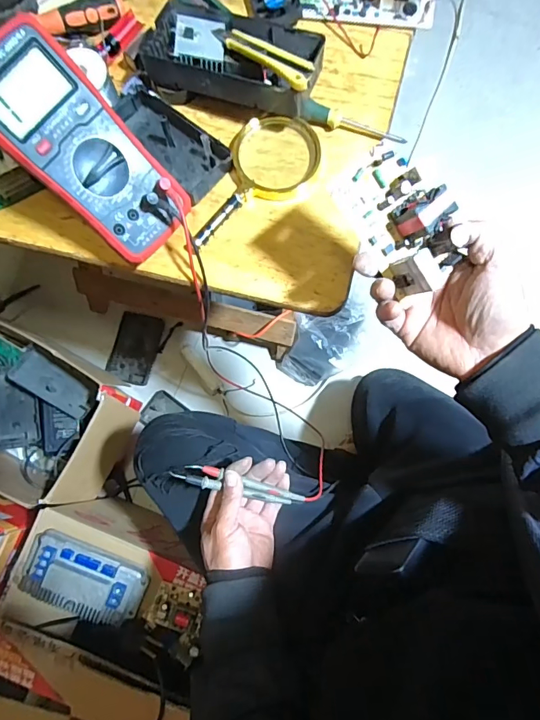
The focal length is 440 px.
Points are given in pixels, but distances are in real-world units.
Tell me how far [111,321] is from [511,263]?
36.64 inches

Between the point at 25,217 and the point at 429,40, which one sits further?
the point at 429,40

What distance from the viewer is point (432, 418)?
1.995 ft

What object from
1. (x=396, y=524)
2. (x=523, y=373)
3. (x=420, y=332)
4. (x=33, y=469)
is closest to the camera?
(x=523, y=373)

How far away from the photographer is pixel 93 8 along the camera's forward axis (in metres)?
0.501

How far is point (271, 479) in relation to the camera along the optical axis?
1.663ft

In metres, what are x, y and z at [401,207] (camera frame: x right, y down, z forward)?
(0.101, -0.115, 0.343)

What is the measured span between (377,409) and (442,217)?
418 millimetres

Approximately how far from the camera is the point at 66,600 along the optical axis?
1.959ft

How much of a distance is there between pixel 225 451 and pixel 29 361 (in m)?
0.529

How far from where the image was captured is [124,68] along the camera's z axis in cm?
51.6

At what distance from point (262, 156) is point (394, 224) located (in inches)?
7.55

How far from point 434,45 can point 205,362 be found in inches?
37.31

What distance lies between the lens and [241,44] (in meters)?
0.453

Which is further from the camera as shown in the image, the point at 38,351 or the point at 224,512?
the point at 38,351

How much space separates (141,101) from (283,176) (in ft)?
0.565

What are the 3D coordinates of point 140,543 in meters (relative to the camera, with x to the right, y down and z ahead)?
(-0.198, 0.284, 0.658)

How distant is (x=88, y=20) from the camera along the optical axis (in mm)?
504

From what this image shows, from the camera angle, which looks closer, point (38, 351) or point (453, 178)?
point (38, 351)

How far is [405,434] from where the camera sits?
0.638 metres

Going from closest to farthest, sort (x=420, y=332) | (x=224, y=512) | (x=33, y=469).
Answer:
(x=420, y=332)
(x=224, y=512)
(x=33, y=469)

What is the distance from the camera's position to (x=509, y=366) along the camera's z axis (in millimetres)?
332

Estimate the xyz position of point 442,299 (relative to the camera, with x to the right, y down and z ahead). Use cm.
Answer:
(14.8, -5.0, 37.3)
